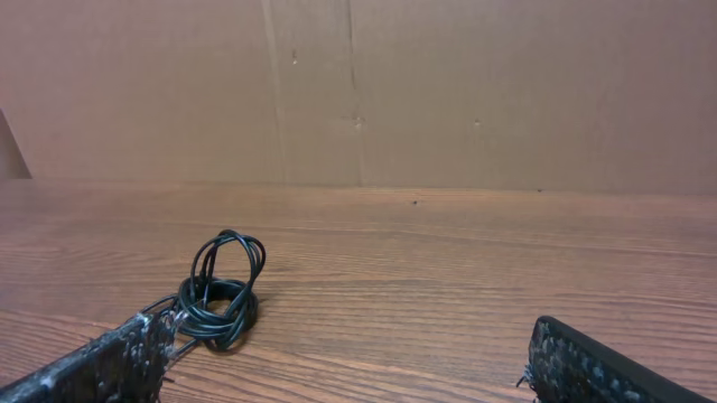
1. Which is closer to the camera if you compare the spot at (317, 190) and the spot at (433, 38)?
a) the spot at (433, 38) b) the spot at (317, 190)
a)
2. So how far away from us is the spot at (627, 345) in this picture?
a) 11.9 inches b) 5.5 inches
a)
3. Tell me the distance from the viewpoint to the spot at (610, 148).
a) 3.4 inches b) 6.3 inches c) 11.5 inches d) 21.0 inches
d)
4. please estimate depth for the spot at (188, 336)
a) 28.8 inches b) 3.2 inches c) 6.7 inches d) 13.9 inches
d)
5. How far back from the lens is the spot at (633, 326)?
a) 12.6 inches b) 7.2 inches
a)
